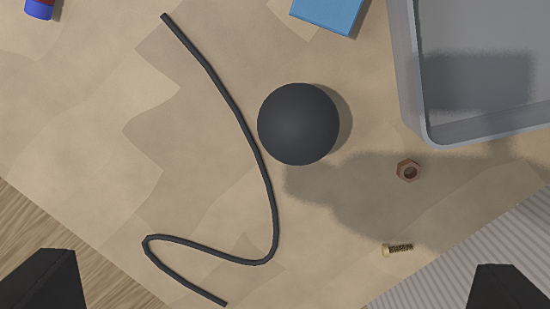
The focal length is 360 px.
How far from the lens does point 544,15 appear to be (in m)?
0.24

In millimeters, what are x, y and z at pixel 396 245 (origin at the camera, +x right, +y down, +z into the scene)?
(106, 79, 312)

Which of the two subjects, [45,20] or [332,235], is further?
[332,235]

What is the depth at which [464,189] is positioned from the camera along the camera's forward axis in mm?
292

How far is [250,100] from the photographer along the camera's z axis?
0.27 m

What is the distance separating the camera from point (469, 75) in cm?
25.7

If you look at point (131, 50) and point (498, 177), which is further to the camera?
point (498, 177)

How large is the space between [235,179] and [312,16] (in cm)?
13.8

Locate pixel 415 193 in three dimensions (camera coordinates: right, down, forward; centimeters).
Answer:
(11.6, 3.2, 29.4)

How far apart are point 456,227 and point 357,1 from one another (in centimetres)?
20.6

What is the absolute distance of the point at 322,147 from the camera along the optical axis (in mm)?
227

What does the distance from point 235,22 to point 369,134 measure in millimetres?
130

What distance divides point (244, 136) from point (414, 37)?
0.14 meters

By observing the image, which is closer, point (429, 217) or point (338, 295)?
point (429, 217)

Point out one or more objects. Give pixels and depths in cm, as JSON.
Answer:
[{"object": "bolt", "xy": [395, 249], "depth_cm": 30.5}, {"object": "ball", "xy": [298, 124], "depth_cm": 21.7}, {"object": "tray", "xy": [471, 68], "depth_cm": 25.5}, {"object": "nut", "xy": [412, 174], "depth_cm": 28.3}]

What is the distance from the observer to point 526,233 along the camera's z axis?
2.106ft

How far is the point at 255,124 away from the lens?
0.28 meters

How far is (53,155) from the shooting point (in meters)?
0.29
